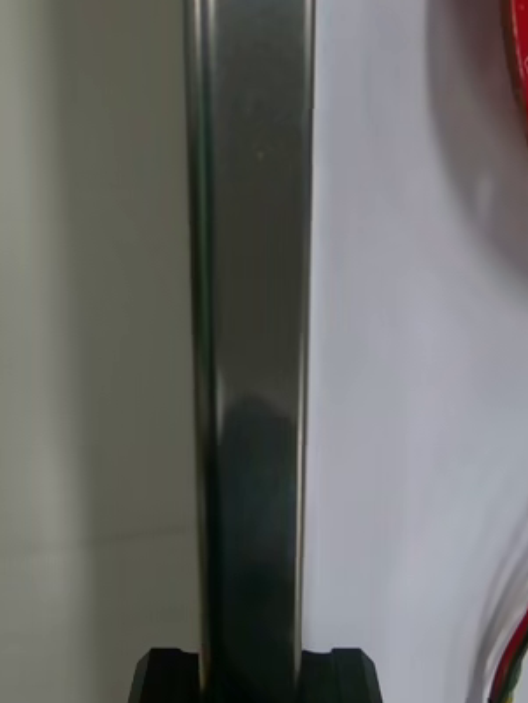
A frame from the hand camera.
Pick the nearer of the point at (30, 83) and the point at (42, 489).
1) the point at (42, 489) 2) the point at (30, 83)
2) the point at (30, 83)

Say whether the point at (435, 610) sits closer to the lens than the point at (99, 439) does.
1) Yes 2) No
2) No

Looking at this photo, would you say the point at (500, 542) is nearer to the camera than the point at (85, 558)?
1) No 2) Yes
1) No

